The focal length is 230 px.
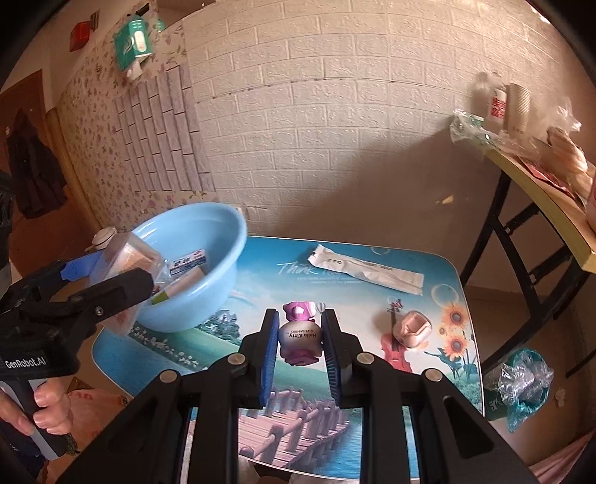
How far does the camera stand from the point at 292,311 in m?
0.12

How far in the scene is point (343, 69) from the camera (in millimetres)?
482

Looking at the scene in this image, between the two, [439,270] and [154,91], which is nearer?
[439,270]

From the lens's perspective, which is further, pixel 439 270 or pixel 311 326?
pixel 439 270

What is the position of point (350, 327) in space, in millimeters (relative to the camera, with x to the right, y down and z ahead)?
(66, 91, 276)

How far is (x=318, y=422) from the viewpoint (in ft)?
0.62

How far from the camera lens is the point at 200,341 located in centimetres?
27.1

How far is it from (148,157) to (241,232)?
1029 millimetres

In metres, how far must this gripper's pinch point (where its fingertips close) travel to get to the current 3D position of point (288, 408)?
0.14

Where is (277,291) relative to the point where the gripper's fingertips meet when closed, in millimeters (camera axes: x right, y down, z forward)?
(-32, 17, 204)

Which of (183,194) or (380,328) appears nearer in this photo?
(380,328)

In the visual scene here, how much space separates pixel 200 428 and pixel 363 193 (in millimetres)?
784

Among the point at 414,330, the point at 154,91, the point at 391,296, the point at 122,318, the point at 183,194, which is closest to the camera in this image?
the point at 122,318

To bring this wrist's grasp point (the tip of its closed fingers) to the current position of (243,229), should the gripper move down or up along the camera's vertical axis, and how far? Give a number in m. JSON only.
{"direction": "up", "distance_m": 0.071}

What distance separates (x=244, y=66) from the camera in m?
0.54

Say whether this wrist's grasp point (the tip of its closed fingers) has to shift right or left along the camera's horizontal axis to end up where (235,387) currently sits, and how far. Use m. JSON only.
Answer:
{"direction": "left", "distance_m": 0.022}

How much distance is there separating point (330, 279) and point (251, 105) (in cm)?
64.2

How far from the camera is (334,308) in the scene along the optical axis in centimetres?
30.2

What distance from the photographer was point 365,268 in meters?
0.33

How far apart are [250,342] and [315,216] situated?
31.64 inches

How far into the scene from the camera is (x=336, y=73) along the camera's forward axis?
496 mm

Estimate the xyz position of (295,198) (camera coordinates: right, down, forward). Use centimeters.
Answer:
(-1.1, -21.4, 84.0)

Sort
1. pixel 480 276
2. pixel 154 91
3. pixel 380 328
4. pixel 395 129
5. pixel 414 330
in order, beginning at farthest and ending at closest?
pixel 480 276 → pixel 154 91 → pixel 395 129 → pixel 380 328 → pixel 414 330

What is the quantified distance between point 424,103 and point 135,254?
731mm

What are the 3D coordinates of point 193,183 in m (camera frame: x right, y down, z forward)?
(-0.481, -0.331, 0.929)

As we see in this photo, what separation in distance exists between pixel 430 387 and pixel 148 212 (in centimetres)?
150.9

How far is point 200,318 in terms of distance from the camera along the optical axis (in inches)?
10.48
